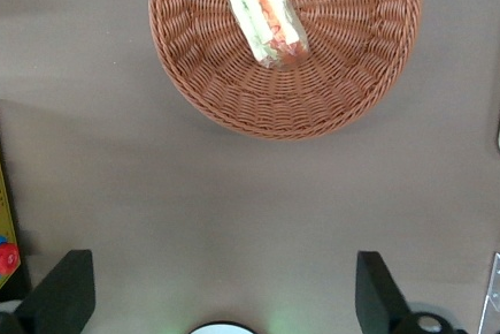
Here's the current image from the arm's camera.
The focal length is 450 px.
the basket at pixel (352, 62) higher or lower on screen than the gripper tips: higher
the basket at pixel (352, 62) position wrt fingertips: 124 mm to the right, 51 mm up, 389 mm forward
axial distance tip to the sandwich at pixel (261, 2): 298 mm
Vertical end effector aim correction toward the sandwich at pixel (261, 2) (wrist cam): up
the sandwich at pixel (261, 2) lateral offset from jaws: 13 mm to the right
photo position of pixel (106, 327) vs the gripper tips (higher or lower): lower
